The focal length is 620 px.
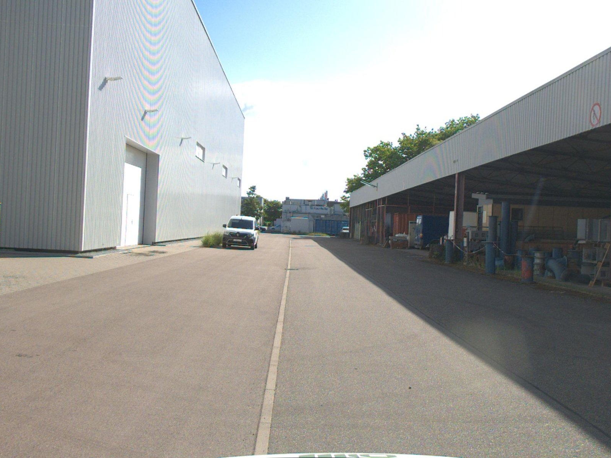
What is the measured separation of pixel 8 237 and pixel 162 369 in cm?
1639

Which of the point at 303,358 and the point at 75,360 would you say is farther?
the point at 303,358

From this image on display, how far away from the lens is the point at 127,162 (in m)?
27.8

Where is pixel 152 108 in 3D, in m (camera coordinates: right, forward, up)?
(-7.25, 29.39, 5.45)

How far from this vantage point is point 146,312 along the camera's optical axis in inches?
393

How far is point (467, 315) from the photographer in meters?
10.8

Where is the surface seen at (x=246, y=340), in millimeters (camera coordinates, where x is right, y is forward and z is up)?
(-781, 8140, -1396)

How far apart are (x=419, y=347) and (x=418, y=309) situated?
383 cm

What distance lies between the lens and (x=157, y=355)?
22.6 ft

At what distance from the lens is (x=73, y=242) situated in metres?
20.4

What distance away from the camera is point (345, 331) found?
895 cm

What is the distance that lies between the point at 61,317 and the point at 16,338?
59.7 inches

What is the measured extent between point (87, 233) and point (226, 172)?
42664 mm

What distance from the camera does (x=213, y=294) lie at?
12692 millimetres

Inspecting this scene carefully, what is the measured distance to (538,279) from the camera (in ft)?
59.6

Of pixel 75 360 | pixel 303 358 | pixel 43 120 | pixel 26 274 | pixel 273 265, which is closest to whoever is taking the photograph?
pixel 75 360

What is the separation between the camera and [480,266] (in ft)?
77.9

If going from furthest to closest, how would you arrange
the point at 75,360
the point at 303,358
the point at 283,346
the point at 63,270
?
the point at 63,270 > the point at 283,346 > the point at 303,358 > the point at 75,360

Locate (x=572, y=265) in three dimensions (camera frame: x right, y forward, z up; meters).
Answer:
(8.46, 19.42, -1.09)

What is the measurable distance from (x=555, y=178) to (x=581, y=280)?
22.4m

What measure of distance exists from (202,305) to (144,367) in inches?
183

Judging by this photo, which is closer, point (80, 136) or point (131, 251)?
point (80, 136)

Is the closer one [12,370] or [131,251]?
[12,370]
